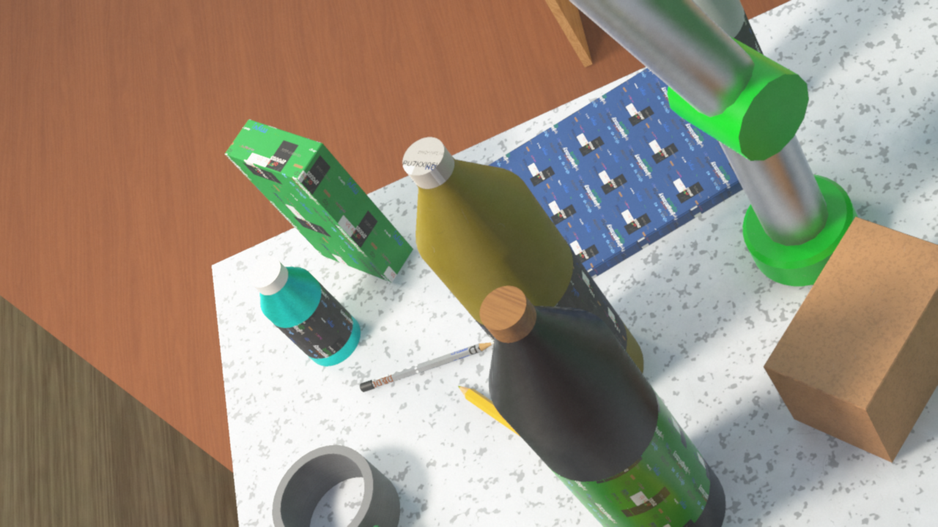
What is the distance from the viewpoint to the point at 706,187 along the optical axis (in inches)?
49.96

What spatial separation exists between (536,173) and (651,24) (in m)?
0.422

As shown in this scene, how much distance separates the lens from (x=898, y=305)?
41.56 inches

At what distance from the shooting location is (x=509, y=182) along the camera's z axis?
1045 mm

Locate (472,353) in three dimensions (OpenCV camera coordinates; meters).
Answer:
(0.003, 0.076, 1.292)

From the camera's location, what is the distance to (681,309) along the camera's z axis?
1233mm

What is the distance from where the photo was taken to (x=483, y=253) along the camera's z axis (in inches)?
40.56

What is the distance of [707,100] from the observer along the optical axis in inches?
40.26

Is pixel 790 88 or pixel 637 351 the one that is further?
pixel 637 351

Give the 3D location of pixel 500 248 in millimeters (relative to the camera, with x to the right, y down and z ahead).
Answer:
(21, -10, 1031)

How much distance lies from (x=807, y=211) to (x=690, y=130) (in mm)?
186

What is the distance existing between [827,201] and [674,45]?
0.921 ft

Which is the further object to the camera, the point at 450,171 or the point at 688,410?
the point at 688,410

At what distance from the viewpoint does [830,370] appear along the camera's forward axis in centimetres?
105.2

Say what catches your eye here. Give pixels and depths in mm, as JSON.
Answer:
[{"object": "bottle", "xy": [595, 417], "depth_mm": 948}]

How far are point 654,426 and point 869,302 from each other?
7.32 inches

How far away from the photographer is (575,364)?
0.933m

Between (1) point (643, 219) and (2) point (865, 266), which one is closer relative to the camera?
(2) point (865, 266)
